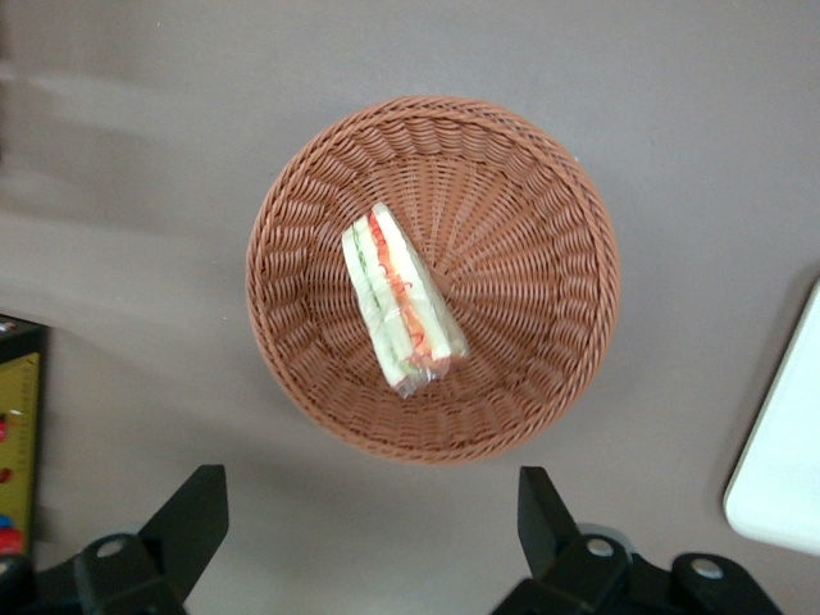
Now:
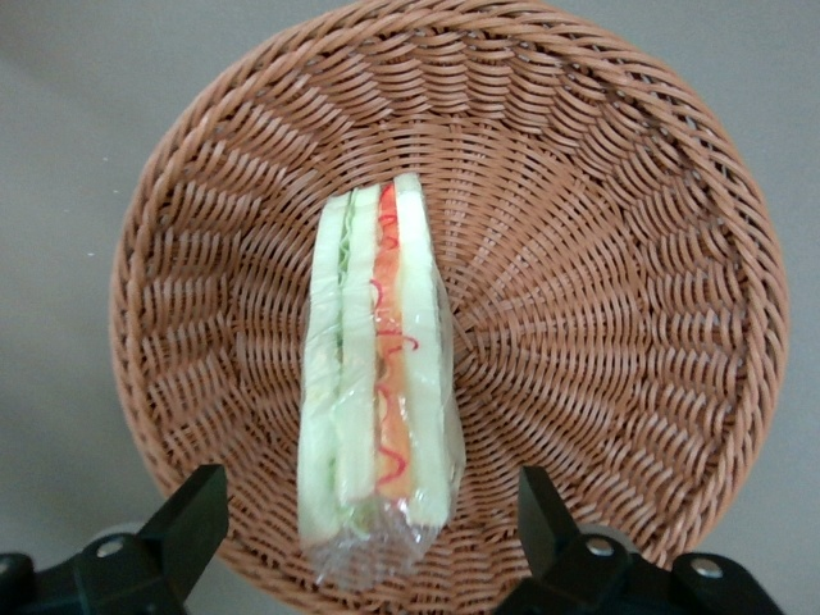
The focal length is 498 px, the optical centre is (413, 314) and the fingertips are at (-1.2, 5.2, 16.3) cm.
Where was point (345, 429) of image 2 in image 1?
[391, 331]
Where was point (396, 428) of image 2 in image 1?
[414, 323]
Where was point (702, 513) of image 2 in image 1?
[583, 371]
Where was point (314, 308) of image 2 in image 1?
[357, 289]
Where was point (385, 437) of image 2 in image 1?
[411, 329]
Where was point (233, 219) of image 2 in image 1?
[296, 265]
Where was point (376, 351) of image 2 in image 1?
[393, 295]
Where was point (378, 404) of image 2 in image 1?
[402, 316]
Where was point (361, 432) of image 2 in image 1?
[399, 330]
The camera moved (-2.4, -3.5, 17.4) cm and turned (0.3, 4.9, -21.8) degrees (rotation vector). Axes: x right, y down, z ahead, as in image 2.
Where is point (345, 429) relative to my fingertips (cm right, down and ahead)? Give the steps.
In image 1: (391, 331)
Lens distortion: small
Without the rotation = (391, 331) rotated by (-0.3, -4.9, 21.8) degrees = (344, 316)
Parallax in y = 316 - 429 = -113 px
Pixels from centre = 316 - 314 = 2 px
Depth = (focal length · move down - pixels from centre · move ahead) / parallax = (498 · (-3.5) - 2 · 17.4) / (-113) = (-1743 - 34.8) / (-113) = -1777.8 / (-113) = 15.7 cm
Right of the camera = (x - centre x) · depth / focal length = (345 - 413) · 15.7 / 498 = -2.1 cm
Down from the camera = (y - centre y) · depth / focal length = (429 - 314) · 15.7 / 498 = 3.6 cm
Offset = (right, down, depth) - fingertips = (-2.1, 3.6, 15.7) - (-1.2, 5.2, 16.3) = (-0.9, -1.6, -0.6) cm
If I closed now, would that point be between the fingertips? maybe
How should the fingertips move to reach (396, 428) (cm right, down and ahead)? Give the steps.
In image 1: (414, 323)
Lens distortion: small
Without the rotation = (414, 323) rotated by (-0.3, -4.9, 21.8) degrees = (368, 317)
Parallax in y = 317 - 428 = -111 px
Pixels from centre = 317 - 314 = 3 px
Depth = (focal length · move down - pixels from centre · move ahead) / parallax = (498 · (-3.5) - 3 · 17.4) / (-111) = (-1743 - 52.2) / (-111) = -1795.2 / (-111) = 16.2 cm
Right of the camera = (x - centre x) · depth / focal length = (396 - 413) · 16.2 / 498 = -0.6 cm
Down from the camera = (y - centre y) · depth / focal length = (428 - 314) · 16.2 / 498 = 3.7 cm
Offset = (right, down, depth) - fingertips = (-0.6, 3.7, 16.2) - (-1.2, 5.2, 16.3) = (0.6, -1.5, -0.1) cm
If I closed now, would that point be between the fingertips? maybe
